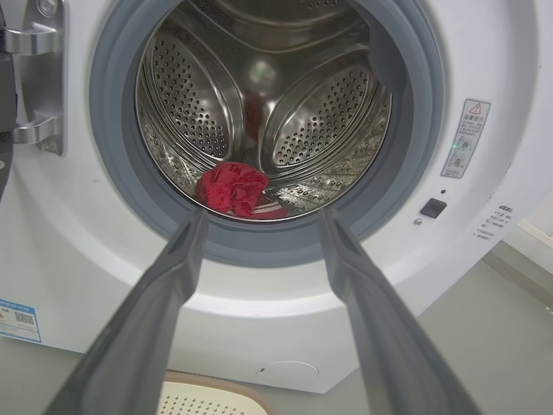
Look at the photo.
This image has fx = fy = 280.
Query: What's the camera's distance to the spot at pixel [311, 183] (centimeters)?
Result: 68.8cm.
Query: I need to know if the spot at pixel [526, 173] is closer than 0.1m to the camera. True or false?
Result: False.
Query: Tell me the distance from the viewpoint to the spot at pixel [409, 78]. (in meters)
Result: 0.254m.
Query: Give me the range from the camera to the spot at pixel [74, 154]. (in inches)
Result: 11.0in.
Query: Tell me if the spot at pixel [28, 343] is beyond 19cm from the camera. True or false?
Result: True.
